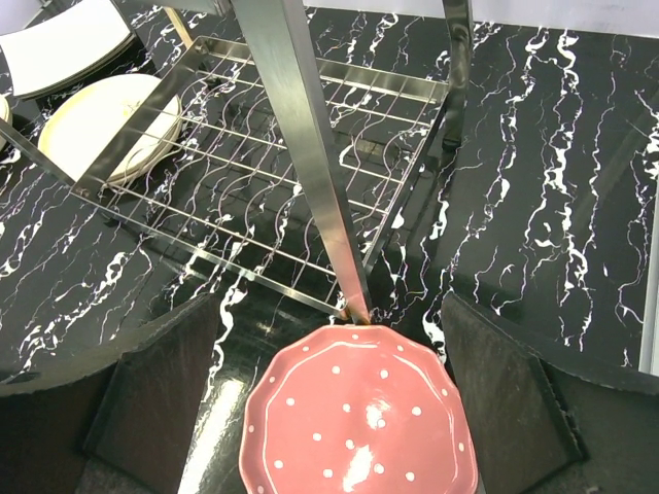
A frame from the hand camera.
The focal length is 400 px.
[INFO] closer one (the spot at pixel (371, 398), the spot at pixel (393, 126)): the spot at pixel (371, 398)
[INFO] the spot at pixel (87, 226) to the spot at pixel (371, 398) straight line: 17.4 inches
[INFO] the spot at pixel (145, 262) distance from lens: 19.6 inches
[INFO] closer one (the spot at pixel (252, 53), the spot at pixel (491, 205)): the spot at pixel (252, 53)
